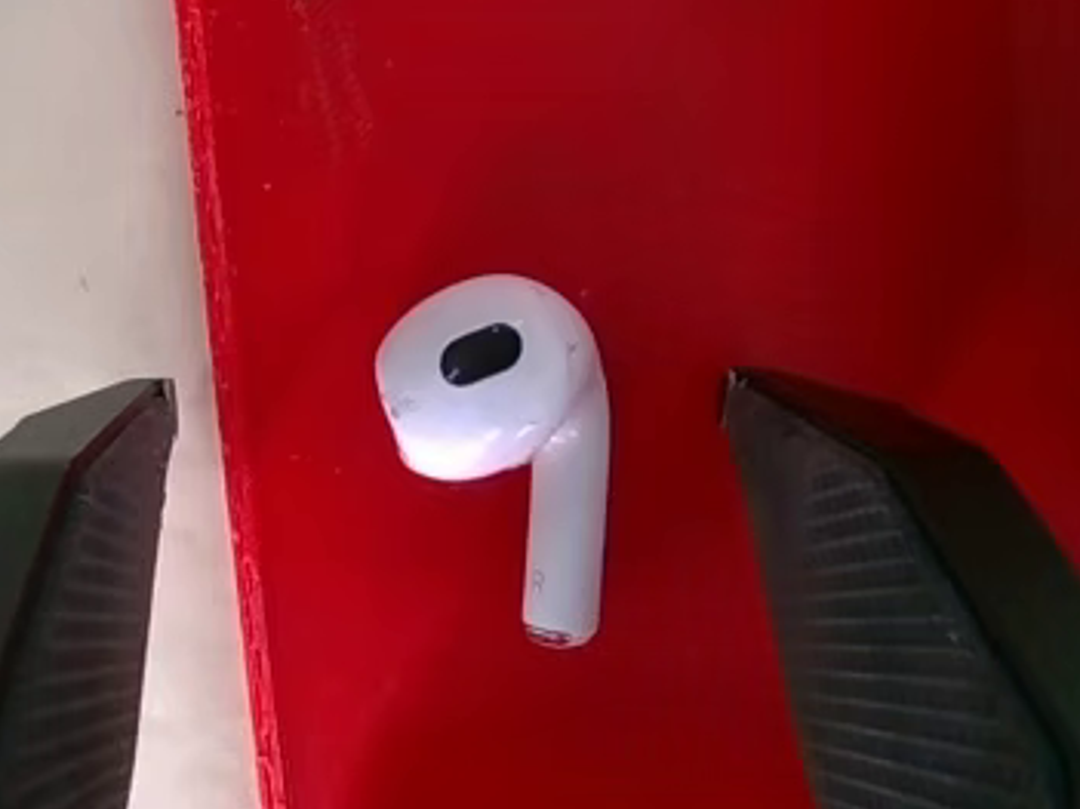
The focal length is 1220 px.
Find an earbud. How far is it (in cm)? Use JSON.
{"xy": [487, 376], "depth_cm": 9.6}
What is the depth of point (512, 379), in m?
0.096
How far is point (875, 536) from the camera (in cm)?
7.3
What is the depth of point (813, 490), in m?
0.082
